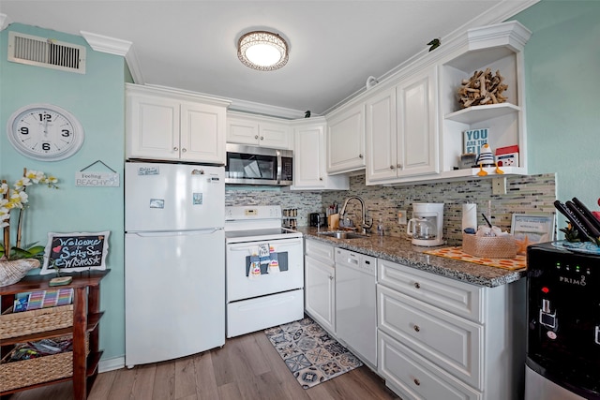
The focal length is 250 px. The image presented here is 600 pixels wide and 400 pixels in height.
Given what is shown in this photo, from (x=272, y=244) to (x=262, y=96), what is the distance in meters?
1.62

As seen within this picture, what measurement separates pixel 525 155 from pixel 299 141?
6.52 feet

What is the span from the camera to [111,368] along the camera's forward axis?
1813mm

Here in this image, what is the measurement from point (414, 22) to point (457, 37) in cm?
32

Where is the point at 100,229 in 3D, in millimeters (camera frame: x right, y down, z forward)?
(-1445, 218, 1788)

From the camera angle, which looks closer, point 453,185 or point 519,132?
point 519,132

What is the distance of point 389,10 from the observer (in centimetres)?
152

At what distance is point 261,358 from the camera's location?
1.94 metres

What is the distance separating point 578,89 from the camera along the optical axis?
49.6 inches

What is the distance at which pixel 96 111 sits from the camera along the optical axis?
5.88 ft

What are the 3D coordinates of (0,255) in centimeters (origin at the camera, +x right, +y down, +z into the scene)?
(-183, 34, 150)

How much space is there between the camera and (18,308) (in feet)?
4.83

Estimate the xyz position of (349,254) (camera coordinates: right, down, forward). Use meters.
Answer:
(0.38, 0.42, 1.90)

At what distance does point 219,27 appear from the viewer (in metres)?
1.66

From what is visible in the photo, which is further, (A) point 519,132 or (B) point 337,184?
(B) point 337,184

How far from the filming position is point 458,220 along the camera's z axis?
1.81 m

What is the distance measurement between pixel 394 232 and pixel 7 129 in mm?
2984

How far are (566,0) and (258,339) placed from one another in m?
3.04

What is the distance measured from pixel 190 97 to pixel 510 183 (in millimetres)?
2431

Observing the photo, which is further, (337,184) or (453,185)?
(337,184)

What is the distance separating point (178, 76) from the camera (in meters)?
2.30

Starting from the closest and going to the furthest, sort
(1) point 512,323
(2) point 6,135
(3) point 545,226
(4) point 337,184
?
(1) point 512,323 → (3) point 545,226 → (2) point 6,135 → (4) point 337,184

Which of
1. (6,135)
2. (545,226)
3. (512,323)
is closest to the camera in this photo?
(512,323)
